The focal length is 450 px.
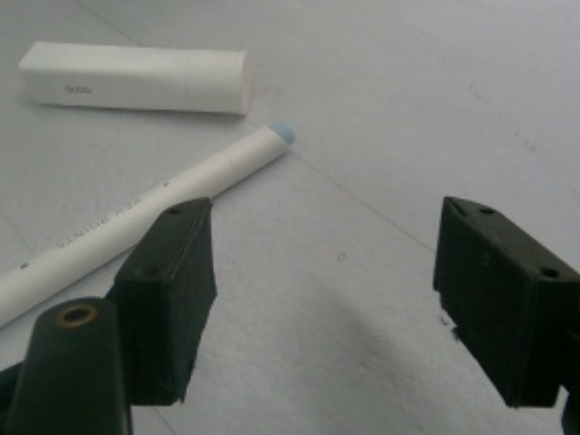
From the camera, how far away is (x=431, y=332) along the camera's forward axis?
13.3 cm

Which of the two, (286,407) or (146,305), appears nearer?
(146,305)

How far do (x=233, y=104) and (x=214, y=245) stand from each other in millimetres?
59

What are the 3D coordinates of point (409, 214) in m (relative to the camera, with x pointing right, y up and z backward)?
(0.042, 0.001, -0.159)

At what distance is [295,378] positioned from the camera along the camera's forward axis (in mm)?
124

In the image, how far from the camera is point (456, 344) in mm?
131

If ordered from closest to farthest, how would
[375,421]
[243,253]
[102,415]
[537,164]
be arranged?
1. [102,415]
2. [375,421]
3. [243,253]
4. [537,164]

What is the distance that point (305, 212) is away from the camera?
15.8 centimetres

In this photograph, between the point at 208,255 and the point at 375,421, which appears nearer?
the point at 208,255

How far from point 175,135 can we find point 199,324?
4.20 inches

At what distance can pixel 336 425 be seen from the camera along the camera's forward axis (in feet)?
0.385

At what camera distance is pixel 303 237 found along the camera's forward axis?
151 millimetres

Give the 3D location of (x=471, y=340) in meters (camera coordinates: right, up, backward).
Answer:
(0.034, -0.023, -0.085)

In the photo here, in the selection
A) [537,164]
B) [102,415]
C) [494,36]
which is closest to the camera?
[102,415]

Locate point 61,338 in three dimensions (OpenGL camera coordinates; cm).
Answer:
(-3.1, -1.7, -6.1)

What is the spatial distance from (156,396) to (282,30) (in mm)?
197

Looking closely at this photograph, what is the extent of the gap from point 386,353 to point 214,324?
0.164 feet

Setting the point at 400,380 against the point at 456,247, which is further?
the point at 400,380

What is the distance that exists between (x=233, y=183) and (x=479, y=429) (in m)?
0.105

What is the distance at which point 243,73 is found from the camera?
17.1cm

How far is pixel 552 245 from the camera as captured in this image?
0.153 m

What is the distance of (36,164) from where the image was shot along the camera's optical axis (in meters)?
0.167
